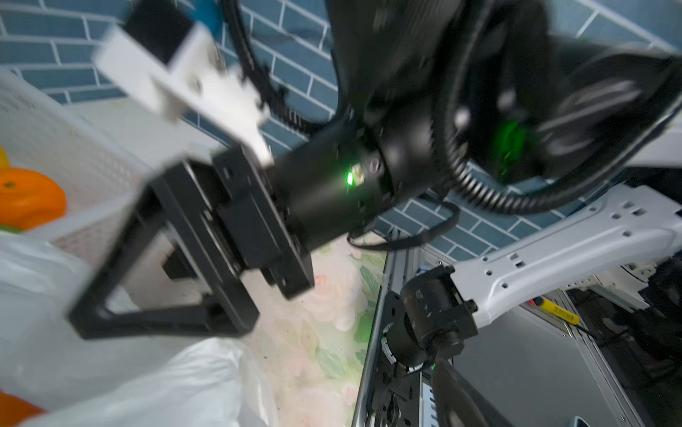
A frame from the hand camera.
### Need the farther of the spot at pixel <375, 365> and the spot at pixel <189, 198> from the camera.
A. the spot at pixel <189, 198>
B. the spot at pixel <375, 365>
B. the spot at pixel <375, 365>

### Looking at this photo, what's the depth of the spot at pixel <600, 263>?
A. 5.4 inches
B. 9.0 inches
B. 9.0 inches

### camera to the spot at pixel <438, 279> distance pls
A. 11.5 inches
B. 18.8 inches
A. 11.5 inches

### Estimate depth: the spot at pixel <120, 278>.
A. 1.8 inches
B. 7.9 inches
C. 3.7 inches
C. 3.7 inches

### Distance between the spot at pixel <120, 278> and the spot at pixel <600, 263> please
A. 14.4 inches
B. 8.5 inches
A. 14.4 inches

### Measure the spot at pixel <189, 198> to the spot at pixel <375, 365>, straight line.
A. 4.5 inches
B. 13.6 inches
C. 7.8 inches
B. 13.6 inches

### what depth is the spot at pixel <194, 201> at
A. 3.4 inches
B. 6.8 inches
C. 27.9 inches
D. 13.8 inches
A. 3.4 inches

